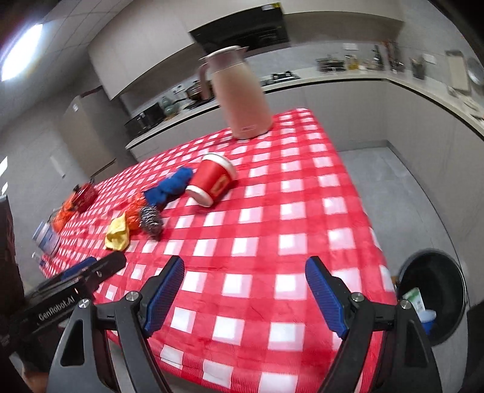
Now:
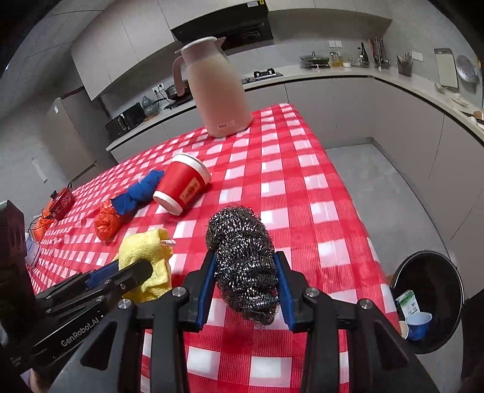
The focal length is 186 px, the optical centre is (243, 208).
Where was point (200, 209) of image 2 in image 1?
[228, 202]
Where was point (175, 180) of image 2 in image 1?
[206, 176]
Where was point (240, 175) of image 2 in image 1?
[263, 173]
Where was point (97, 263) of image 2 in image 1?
[127, 250]
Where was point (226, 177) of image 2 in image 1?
[250, 175]
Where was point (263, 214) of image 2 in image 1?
[283, 206]
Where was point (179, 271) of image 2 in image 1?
[210, 254]
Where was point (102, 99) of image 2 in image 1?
[122, 99]
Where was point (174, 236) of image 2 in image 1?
[205, 224]
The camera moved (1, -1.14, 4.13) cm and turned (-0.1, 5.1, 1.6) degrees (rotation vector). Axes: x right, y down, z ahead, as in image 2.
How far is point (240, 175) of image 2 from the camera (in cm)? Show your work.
Same point in image 1: (263, 173)
Lens distortion: small
Without the rotation = (263, 173) rotated by (0.1, -5.1, -1.6) degrees = (245, 173)
Disparity in x = 245 - 240 = 5 px, too small to triangulate
Depth by eye ≈ 30.1 cm
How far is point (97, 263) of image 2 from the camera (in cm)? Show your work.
Same point in image 1: (127, 250)
Lens distortion: too large to triangulate
Depth by eye ≈ 26.1 cm
